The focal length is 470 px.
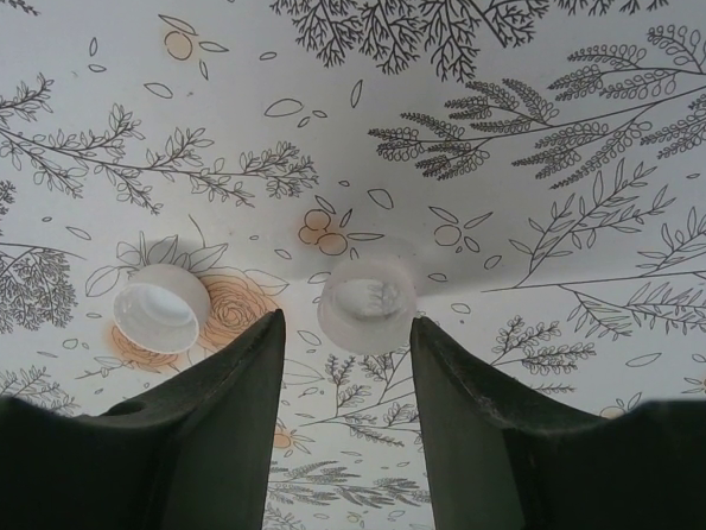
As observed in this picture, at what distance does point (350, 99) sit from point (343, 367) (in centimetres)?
10.2

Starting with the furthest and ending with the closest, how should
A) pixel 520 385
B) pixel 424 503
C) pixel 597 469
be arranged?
pixel 424 503, pixel 520 385, pixel 597 469

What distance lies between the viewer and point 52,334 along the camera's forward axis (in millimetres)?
190

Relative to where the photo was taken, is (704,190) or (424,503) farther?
(424,503)

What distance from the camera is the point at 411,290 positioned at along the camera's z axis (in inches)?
6.27

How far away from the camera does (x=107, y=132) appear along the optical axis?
0.460ft

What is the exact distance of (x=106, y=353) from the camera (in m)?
0.192

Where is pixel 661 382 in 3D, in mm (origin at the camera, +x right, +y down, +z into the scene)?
(114, 43, 171)

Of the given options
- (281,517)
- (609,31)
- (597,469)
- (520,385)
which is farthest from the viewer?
(281,517)

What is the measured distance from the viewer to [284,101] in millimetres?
130

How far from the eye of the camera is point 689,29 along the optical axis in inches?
4.37

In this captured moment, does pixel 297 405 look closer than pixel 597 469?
No

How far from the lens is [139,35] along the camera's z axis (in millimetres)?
124

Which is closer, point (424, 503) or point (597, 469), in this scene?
point (597, 469)

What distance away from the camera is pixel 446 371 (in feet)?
0.313

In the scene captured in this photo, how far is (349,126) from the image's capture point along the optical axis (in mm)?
132

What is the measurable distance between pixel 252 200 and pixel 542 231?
0.091m

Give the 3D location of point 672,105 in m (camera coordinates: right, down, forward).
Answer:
(0.083, -0.042, 0.120)

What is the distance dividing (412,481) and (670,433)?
205mm

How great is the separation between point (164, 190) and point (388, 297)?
0.082 m

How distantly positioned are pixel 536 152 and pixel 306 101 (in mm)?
66

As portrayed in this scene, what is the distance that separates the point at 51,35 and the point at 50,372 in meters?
0.143

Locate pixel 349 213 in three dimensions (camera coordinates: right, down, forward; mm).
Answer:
(-1, -16, 146)
